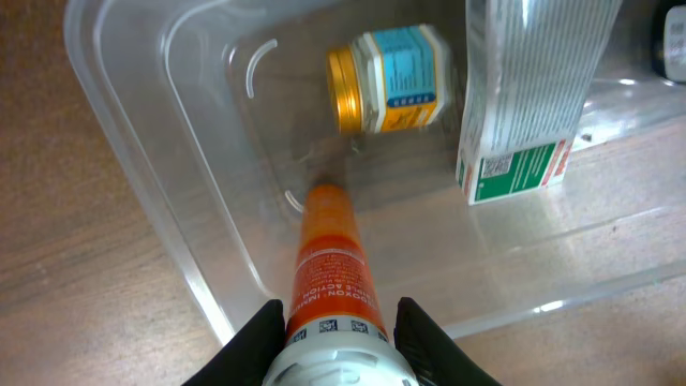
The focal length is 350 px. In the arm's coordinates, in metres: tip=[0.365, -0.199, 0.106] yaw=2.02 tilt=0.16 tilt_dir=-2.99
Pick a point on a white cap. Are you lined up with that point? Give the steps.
White cap: at (341, 358)
Where the gripper would land: (335, 234)
Gap right in the image ≈ -0.001 m
Gap up in the image ≈ 0.006 m, after correcting for the viewing angle (in raw pixels, the point is below the landing spot)
Image right, in the arm's axes = (cos(yaw), sin(yaw)) = (cos(2.02), sin(2.02)) = (-0.434, 0.901)
Image up, in the arm's axes = (-sin(yaw), cos(yaw)) = (-0.901, -0.434)
Move = gap right * image right + gap up * image up = -0.001 * (-0.434, 0.901) + 0.006 * (-0.901, -0.434) = (-0.005, -0.004) m
New position = tip + move = (0.365, -0.199) + (-0.005, -0.004) = (0.360, -0.203) m
Distance to move = sqrt((-0.005)^2 + (-0.004)^2) = 0.006 m
Lined up (within 0.02 m)? 0.006 < 0.02, so yes
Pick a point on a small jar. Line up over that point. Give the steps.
Small jar: at (389, 70)
Where the gripper would land: (335, 234)
Gap right in the image ≈ 0.022 m
Gap up in the image ≈ 0.066 m
Image right, in the arm's axes = (cos(yaw), sin(yaw)) = (cos(2.02), sin(2.02)) = (-0.434, 0.901)
Image up, in the arm's axes = (-sin(yaw), cos(yaw)) = (-0.901, -0.434)
Move = gap right * image right + gap up * image up = 0.022 * (-0.434, 0.901) + 0.066 * (-0.901, -0.434) = (-0.069, -0.009) m
New position = tip + move = (0.365, -0.199) + (-0.069, -0.009) = (0.296, -0.208) m
Distance to move = sqrt((-0.069)^2 + (-0.009)^2) = 0.070 m
Lined up before moving (within 0.02 m)? 0.070 >= 0.02, so no
